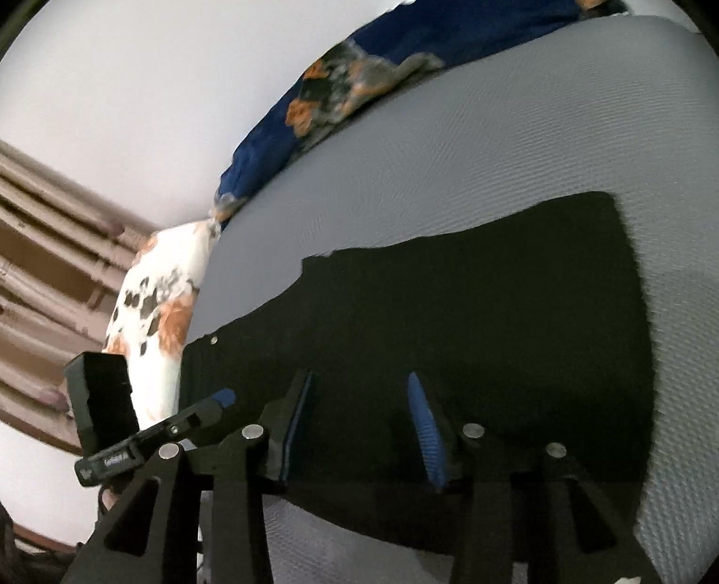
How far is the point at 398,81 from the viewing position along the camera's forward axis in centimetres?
35.4

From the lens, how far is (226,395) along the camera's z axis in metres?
0.239

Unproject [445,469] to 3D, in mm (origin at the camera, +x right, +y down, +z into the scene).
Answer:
(23, 47, 64)

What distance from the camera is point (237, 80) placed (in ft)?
1.428

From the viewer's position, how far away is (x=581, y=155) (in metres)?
0.148

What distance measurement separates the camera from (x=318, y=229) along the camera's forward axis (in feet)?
1.120

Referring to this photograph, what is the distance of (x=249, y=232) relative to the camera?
0.533 meters

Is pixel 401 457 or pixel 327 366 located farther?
pixel 327 366

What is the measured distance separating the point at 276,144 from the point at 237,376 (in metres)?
0.425

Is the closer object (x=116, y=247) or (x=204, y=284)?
(x=204, y=284)

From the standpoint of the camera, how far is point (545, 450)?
6.3cm

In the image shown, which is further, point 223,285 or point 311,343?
point 223,285

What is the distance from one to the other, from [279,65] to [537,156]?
1.642ft

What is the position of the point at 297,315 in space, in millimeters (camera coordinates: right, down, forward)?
(-61, 23, 277)

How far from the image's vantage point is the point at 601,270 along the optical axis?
0.383ft

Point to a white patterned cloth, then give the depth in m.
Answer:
(159, 303), 0.620 m

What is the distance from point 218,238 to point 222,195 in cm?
13.2

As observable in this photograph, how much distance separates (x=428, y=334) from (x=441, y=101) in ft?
0.951
